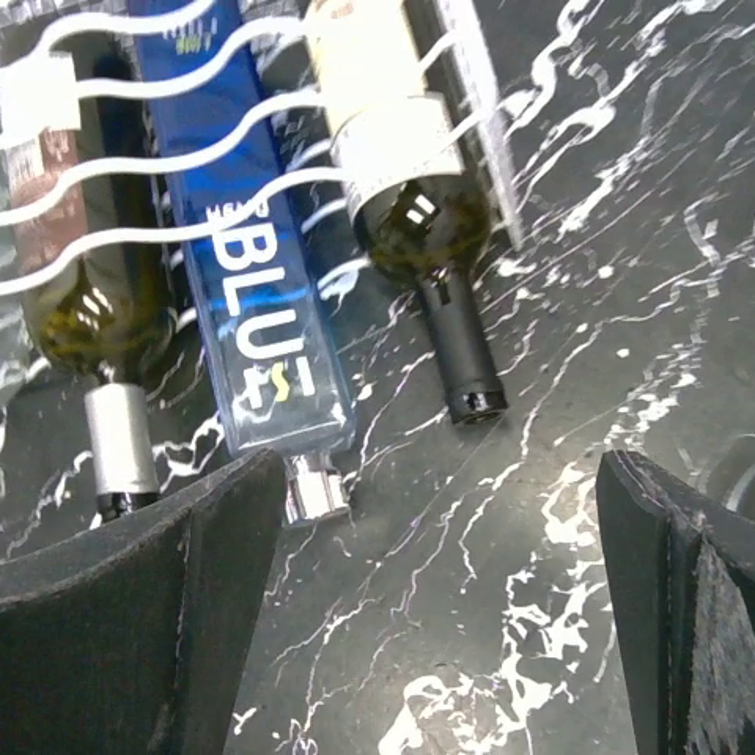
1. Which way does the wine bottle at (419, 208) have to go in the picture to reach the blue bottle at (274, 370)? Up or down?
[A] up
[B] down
B
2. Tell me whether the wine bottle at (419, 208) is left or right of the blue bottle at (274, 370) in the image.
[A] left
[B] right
B
